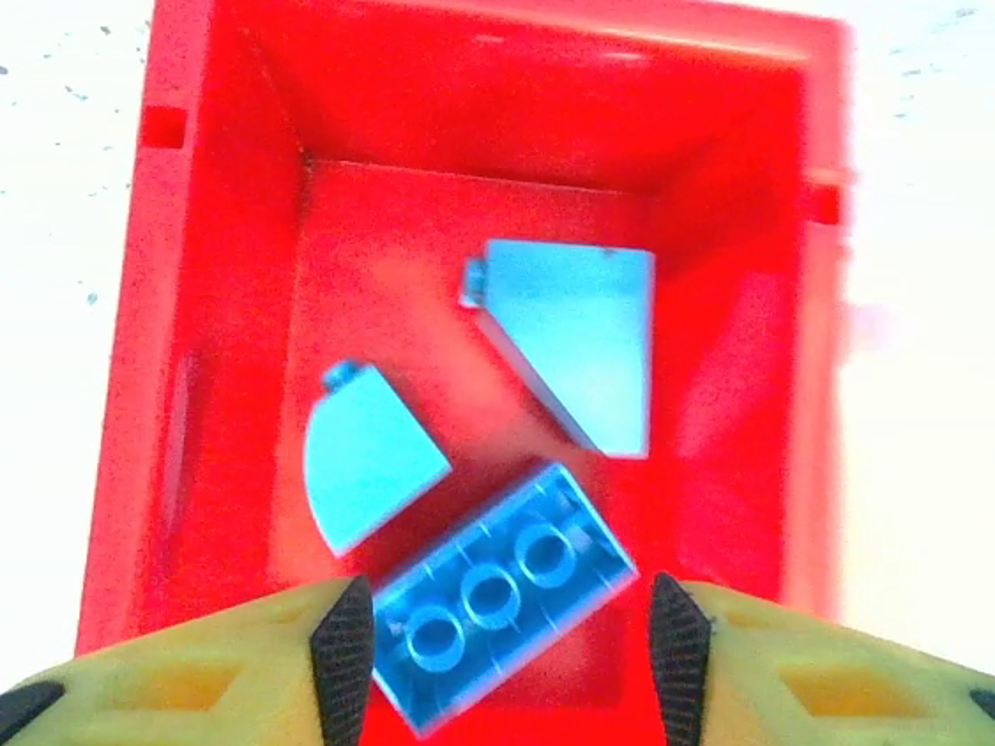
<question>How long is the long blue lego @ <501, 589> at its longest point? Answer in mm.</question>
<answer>I'd say 62 millimeters.</answer>
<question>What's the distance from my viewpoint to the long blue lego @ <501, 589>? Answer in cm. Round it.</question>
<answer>Depth: 16 centimeters.</answer>
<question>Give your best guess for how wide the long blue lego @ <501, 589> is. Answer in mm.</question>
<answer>The long blue lego @ <501, 589>: about 33 millimeters.</answer>
